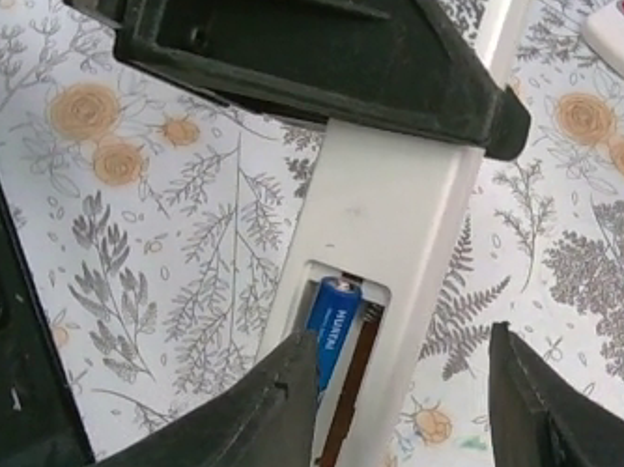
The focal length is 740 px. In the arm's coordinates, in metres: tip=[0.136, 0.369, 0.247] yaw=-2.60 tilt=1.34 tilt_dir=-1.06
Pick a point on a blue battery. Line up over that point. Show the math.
Blue battery: pixel (340, 299)
Where the gripper would land: (392, 379)
Error right in the image ≈ -0.013 m
Error up in the image ≈ 0.017 m
Image right, in the arm's axes = (cos(yaw), sin(yaw)) = (cos(-2.60), sin(-2.60)) = (-0.857, -0.516)
Image up, in the arm's axes = (-sin(yaw), cos(yaw)) = (0.516, -0.857)
Move = error right × image right + error up × image up = -0.013 × (-0.857, -0.516) + 0.017 × (0.516, -0.857) = (0.020, -0.008) m
New position = tip + move = (0.136, 0.369) + (0.020, -0.008) = (0.156, 0.361) m
Length of the move = √(0.020² + (-0.008)²) = 0.022 m
Lined up already (within 0.02 m)? 0.022 ≥ 0.02, so no
